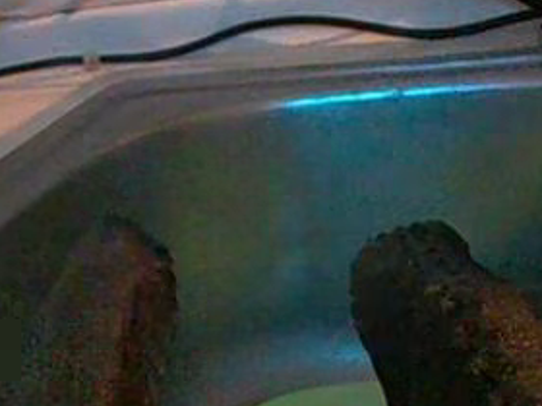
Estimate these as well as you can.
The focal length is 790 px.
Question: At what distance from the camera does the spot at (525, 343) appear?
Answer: 0.072 metres.

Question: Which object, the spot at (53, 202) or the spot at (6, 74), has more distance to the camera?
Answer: The spot at (6, 74).

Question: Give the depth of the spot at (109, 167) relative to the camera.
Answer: 0.374 metres.

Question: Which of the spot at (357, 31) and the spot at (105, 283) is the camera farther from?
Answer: The spot at (357, 31).

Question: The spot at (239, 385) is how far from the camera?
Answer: 0.420 metres.

